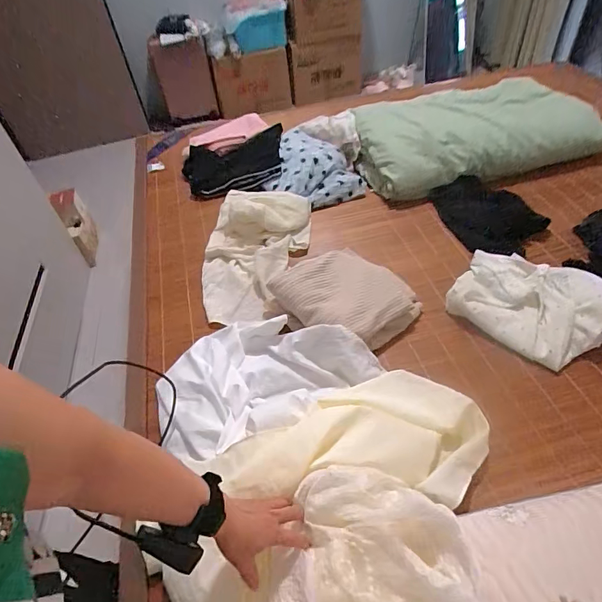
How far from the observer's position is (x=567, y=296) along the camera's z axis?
797mm

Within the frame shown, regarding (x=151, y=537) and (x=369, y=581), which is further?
(x=369, y=581)

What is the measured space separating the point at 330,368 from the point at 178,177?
3.001ft

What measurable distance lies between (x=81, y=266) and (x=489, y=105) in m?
1.647

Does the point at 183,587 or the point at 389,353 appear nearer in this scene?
the point at 183,587

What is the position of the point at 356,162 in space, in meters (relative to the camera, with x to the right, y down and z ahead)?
(0.168, -0.419, 1.246)

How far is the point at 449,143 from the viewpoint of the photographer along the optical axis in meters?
1.149

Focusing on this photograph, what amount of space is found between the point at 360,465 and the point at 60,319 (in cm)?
156.9

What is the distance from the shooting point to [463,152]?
1.161m

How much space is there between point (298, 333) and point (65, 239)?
4.465 feet

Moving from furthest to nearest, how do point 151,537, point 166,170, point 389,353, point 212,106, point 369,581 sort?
point 212,106
point 166,170
point 389,353
point 369,581
point 151,537

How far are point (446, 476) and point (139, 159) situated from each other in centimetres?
141.6

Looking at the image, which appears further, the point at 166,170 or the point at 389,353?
the point at 166,170

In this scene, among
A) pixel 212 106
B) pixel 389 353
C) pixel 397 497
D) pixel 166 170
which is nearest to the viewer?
pixel 397 497

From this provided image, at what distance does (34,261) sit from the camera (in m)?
1.722

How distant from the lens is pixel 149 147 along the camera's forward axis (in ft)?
4.848

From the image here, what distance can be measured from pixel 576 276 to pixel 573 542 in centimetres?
51.7

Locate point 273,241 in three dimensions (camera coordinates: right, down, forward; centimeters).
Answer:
(-7.1, -15.0, 104.0)

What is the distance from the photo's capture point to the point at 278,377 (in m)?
0.766

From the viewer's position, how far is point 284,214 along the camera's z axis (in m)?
1.053

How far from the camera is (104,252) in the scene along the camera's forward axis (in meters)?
1.796

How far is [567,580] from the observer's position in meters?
0.466

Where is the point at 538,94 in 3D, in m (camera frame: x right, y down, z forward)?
(0.752, -0.653, 1.298)
